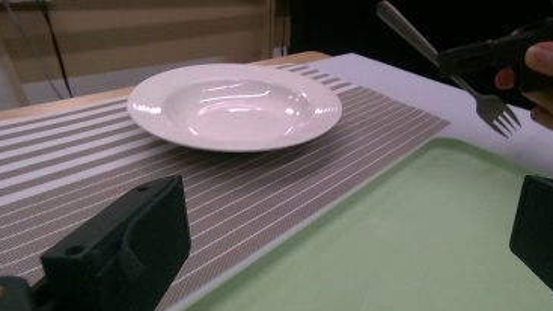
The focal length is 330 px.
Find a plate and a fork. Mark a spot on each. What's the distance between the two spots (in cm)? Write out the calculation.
Plate: at (216, 107), depth ≈ 37.8 cm
Fork: at (494, 112), depth ≈ 31.3 cm
Difference in the image plane ≈ 28.8 cm
Depth difference = 37.8 - 31.3 = 6.5 cm
Straight-line distance = √(difference in the image plane² + depth difference²) = √(28.8² + 6.5²) = 29.5 cm
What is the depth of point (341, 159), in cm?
33.2
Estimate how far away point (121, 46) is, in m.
1.37
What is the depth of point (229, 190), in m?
0.27
